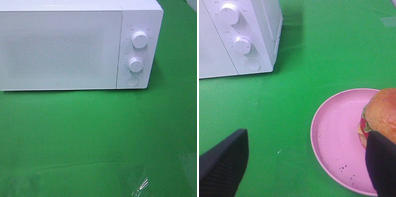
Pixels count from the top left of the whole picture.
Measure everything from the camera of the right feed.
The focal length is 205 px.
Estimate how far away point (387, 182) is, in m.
0.099
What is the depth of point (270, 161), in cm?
38.8
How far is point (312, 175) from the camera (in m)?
0.362
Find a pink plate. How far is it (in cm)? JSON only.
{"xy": [335, 136], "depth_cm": 40.3}
